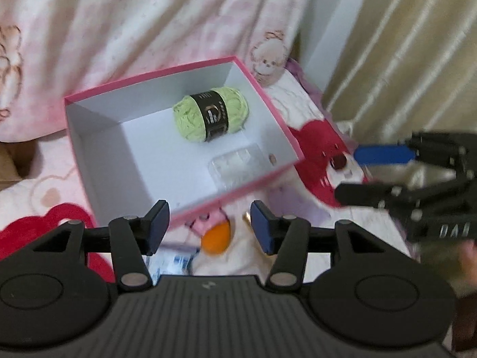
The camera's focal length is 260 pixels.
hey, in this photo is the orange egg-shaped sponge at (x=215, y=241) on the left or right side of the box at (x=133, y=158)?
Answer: Right
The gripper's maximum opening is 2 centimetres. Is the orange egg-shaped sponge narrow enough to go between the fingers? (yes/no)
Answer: No
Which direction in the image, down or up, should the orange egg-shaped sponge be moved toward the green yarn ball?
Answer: Up
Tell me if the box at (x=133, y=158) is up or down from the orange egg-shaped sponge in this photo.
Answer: Up
